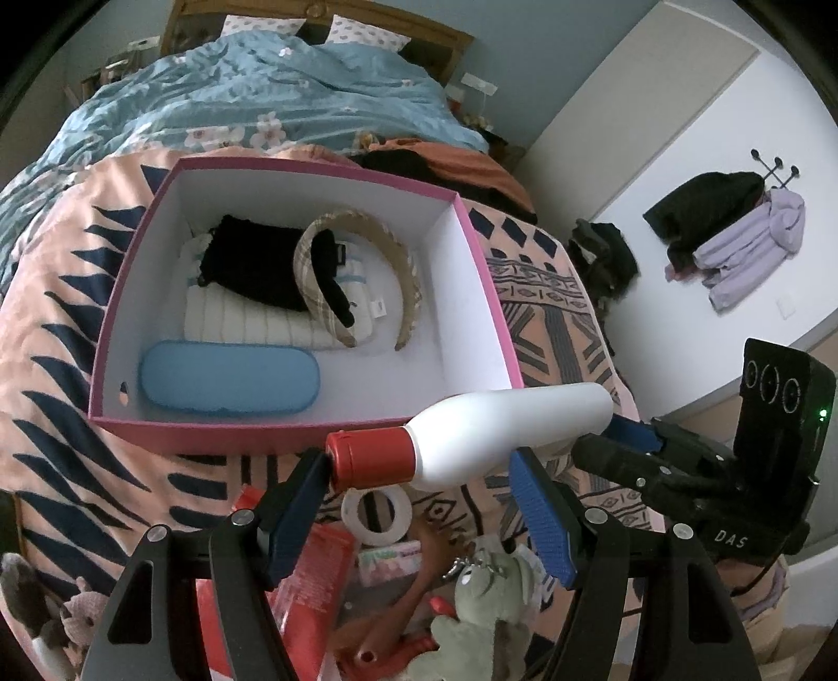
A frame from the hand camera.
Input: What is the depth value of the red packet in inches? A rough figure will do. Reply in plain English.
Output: Depth: 6 in.
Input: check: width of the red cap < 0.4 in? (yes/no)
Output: No.
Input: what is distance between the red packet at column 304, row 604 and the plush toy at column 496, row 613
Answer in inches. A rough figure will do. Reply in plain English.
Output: Straight line: 5 in.
